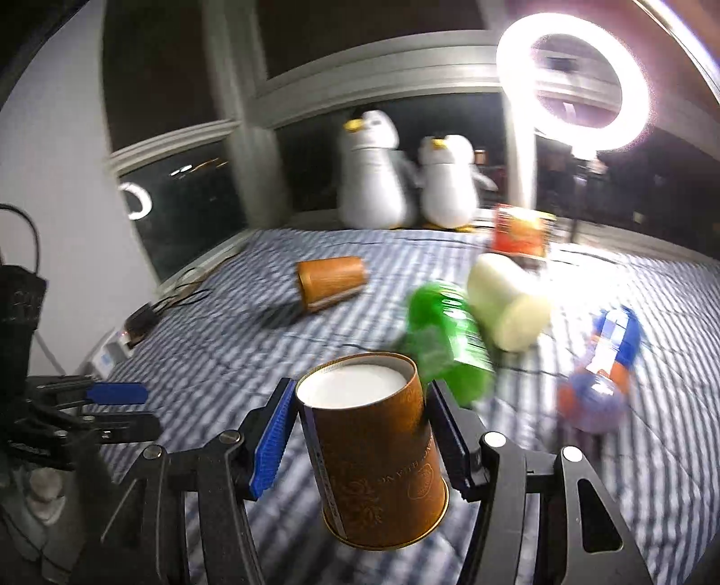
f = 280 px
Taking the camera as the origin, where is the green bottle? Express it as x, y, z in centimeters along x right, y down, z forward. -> (6.5, 2.7, 20.6)
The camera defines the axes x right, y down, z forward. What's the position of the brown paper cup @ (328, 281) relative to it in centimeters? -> (-4.2, -3.9, 35.1)
